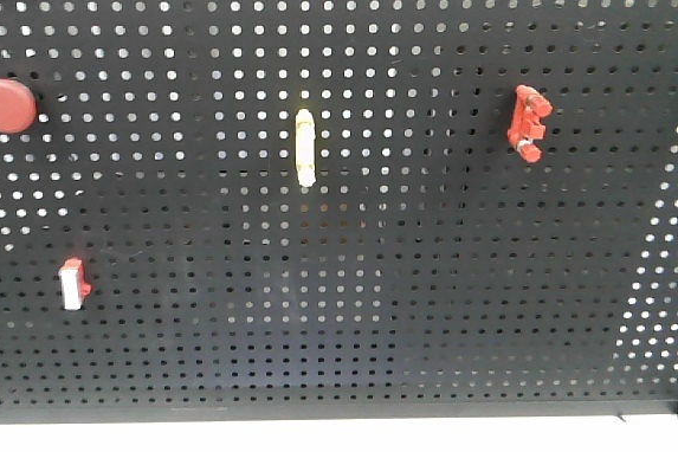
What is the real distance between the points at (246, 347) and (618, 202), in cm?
33.7
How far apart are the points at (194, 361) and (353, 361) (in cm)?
14.5
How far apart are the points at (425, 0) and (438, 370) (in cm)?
33.9
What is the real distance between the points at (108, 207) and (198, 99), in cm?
11.7
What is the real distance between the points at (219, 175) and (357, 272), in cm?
14.4
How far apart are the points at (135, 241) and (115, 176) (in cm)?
5.9
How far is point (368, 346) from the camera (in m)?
0.53
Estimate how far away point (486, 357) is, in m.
0.54
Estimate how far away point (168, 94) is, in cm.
42.0
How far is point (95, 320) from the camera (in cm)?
51.2
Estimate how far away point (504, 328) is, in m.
0.52
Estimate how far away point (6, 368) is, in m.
0.54
